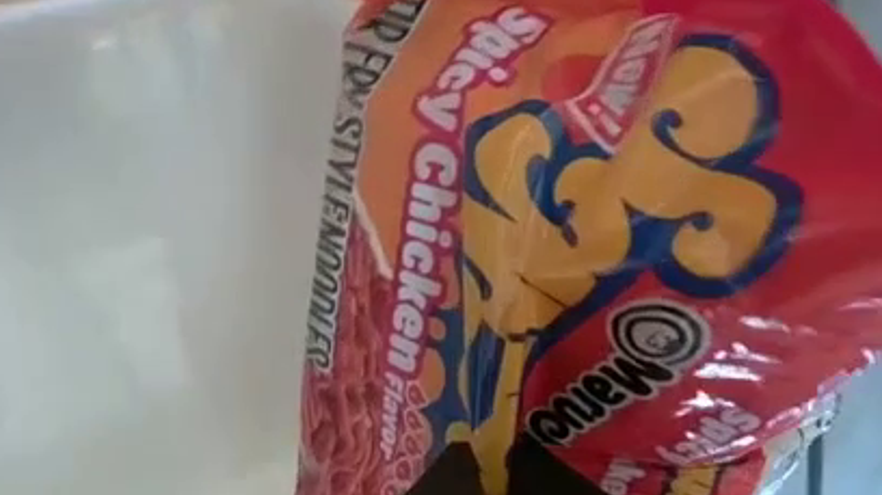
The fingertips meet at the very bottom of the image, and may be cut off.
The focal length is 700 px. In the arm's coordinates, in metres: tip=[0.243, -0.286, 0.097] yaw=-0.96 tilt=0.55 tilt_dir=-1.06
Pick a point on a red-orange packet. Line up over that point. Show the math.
Red-orange packet: pixel (595, 243)
Where the gripper would land: (270, 295)
Gap right in the image: about 0.005 m
Gap up in the image: about 0.040 m
Image right, in the arm's axes = (cos(yaw), sin(yaw)) = (cos(-0.96), sin(-0.96)) = (0.574, -0.819)
Image up, in the arm's axes = (-sin(yaw), cos(yaw)) = (0.819, 0.574)
Move = gap right * image right + gap up * image up = 0.005 * (0.574, -0.819) + 0.040 * (0.819, 0.574) = (0.036, 0.019) m
New position = tip + move = (0.243, -0.286) + (0.036, 0.019) = (0.279, -0.267) m
Distance to move = sqrt(0.036^2 + 0.019^2) = 0.041 m
Lined up before moving (within 0.02 m)? 0.041 >= 0.02, so no
